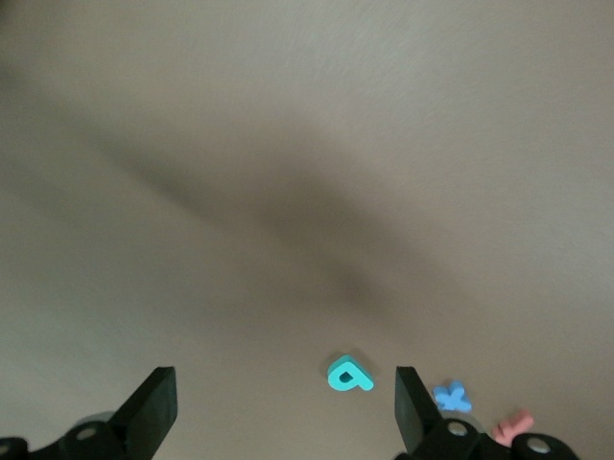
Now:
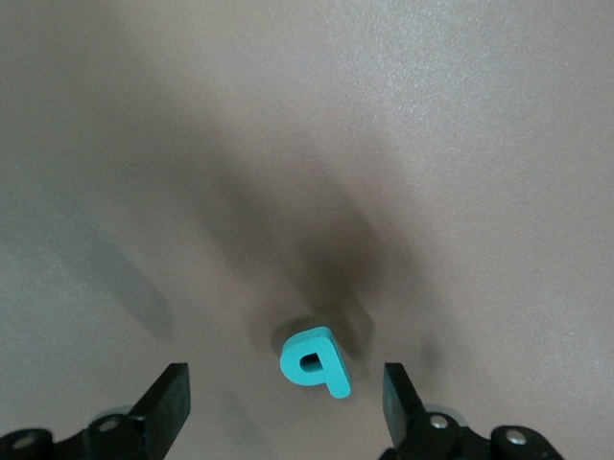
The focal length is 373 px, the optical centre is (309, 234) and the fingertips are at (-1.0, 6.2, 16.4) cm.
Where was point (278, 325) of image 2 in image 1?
[320, 362]
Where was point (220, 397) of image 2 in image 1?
[289, 406]
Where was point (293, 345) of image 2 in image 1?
[332, 370]
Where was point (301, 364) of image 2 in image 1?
[340, 379]
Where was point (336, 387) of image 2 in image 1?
[364, 385]
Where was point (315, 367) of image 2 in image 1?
[349, 379]
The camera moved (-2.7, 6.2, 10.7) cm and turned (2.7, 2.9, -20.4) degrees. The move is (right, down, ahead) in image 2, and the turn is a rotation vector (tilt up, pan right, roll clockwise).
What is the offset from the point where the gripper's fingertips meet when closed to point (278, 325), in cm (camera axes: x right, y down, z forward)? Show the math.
Same point in image 1: (320, 362)
Lens distortion: small
Without the rotation = (320, 362) rotated by (-2.7, -2.9, 20.4) degrees = (252, 374)
Parallax in y = 374 - 325 = 49 px
Pixels from centre = 374 - 234 = 140 px
Depth = (focal length * move down - pixels from centre * move ahead) / parallax = (373 * 6.2 - 140 * 10.7) / 49 = (2312.6 - 1498) / 49 = 814.6 / 49 = 16.6 cm
Right of the camera = (x - centre x) * depth / focal length = (278 - 309) * 16.6 / 373 = -1.4 cm
Down from the camera = (y - centre y) * depth / focal length = (325 - 234) * 16.6 / 373 = 4.0 cm
Offset = (right, down, depth) - fingertips = (-1.4, 4.0, 16.6) - (-1.0, 6.2, 16.4) = (-0.4, -2.2, 0.2) cm
Would the fingertips close on that exact spot? no
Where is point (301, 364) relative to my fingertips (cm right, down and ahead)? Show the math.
Same point in image 1: (340, 379)
Lens distortion: small
Without the rotation = (340, 379) rotated by (-2.7, -2.9, 20.4) degrees = (265, 398)
Parallax in x = 265 - 301 = -36 px
Pixels from centre = 265 - 309 = -44 px
Depth = (focal length * move right - pixels from centre * move ahead) / parallax = (373 * (-2.7) - (-44) * 10.7) / (-36) = (-1007.1 - (-470.8)) / (-36) = -536.3 / (-36) = 14.9 cm
Right of the camera = (x - centre x) * depth / focal length = (301 - 309) * 14.9 / 373 = -0.3 cm
Down from the camera = (y - centre y) * depth / focal length = (364 - 234) * 14.9 / 373 = 5.2 cm
Offset = (right, down, depth) - fingertips = (-0.3, 5.2, 14.9) - (-1.0, 6.2, 16.4) = (0.7, -1.0, -1.5) cm
Would the fingertips close on that exact spot? maybe
